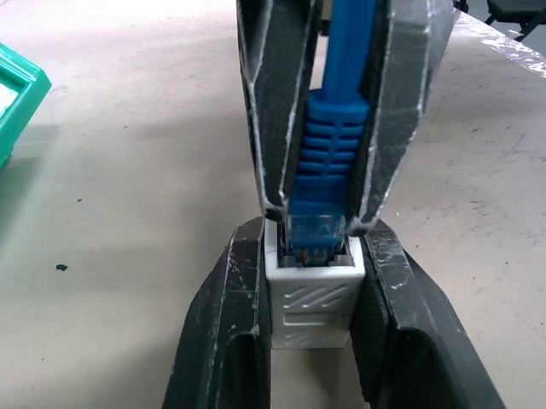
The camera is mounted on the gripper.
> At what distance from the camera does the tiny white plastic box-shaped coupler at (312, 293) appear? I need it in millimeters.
72 millimeters.
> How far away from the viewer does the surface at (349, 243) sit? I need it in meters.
0.073 meters.
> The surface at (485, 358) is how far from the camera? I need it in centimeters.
7.9 centimeters.
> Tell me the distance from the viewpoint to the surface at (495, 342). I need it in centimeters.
8.1 centimeters.
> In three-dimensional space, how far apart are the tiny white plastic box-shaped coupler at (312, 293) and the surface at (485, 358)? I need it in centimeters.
4.6 centimeters.
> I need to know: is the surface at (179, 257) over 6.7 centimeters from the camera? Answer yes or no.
Yes.
